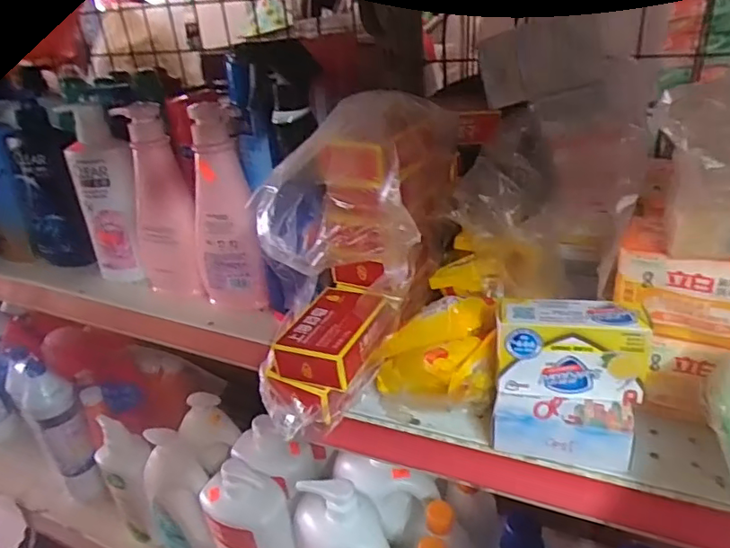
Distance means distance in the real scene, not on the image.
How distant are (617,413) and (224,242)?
39.4cm

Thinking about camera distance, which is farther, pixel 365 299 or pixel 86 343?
pixel 86 343

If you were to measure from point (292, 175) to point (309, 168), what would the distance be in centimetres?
1.4

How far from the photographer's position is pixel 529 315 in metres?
0.39

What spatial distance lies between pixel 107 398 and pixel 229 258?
1.524 feet

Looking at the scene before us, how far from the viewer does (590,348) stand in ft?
1.24

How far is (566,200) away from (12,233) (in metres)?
0.65

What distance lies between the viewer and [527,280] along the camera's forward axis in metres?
0.48

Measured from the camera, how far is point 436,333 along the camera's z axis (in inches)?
17.05

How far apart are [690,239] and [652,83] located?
0.495ft

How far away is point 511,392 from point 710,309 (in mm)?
144

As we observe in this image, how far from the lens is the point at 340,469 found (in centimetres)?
70.5

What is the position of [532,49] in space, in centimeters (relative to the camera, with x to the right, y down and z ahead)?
(14.7, -19.7, 48.9)

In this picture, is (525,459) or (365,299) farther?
(365,299)

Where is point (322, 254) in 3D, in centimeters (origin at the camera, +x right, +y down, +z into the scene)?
(-3.0, -1.4, 39.7)

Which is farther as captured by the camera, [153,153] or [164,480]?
[164,480]

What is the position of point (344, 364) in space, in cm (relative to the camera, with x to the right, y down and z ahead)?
(-1.6, 6.8, 41.9)

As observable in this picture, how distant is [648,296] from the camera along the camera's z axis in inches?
15.63

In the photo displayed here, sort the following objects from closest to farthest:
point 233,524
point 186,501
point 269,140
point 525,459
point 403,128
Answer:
point 525,459, point 403,128, point 269,140, point 233,524, point 186,501

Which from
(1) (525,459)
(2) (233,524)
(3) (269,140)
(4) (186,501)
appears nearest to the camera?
(1) (525,459)

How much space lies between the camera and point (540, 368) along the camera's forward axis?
0.39m

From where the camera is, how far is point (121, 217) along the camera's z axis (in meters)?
0.65

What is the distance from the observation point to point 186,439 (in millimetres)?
775
